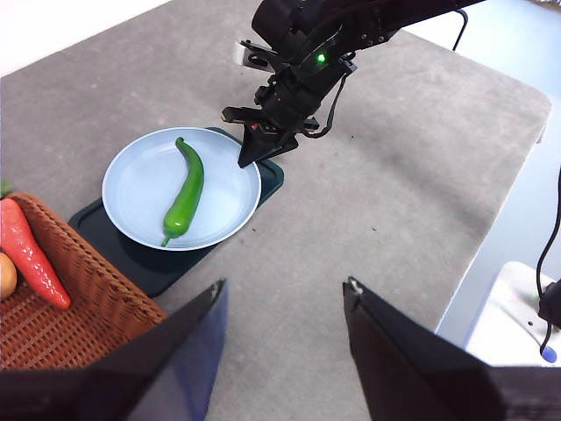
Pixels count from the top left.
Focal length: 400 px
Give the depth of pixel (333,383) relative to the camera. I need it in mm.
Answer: 426 millimeters
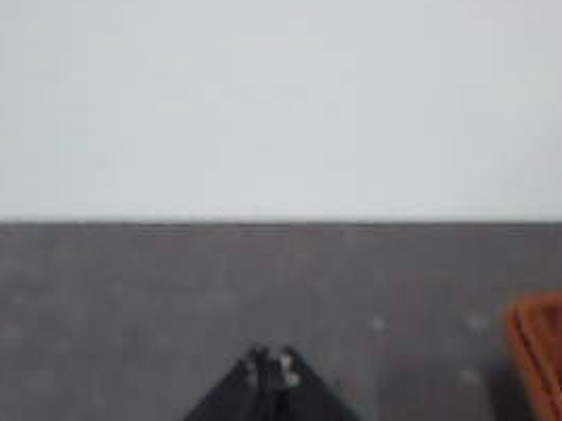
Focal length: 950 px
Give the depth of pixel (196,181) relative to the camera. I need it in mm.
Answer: 807 millimeters
